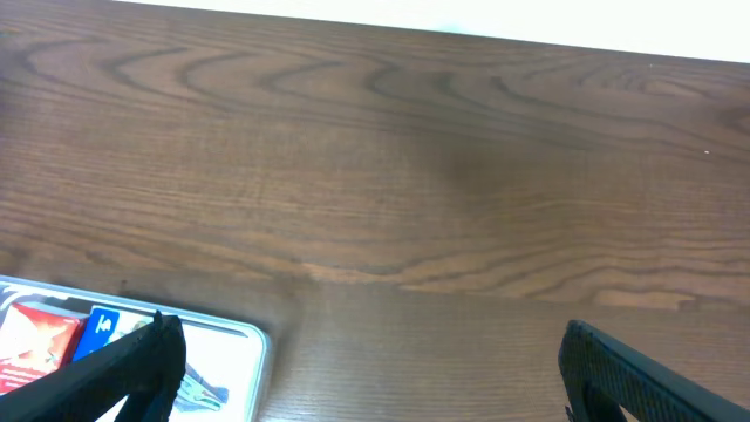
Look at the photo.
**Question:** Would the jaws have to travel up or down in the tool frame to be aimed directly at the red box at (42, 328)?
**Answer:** You'd move down.

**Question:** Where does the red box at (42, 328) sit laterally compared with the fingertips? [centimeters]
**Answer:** For the red box at (42, 328): 31 centimetres left.

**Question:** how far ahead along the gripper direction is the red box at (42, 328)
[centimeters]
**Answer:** 20 centimetres or so.

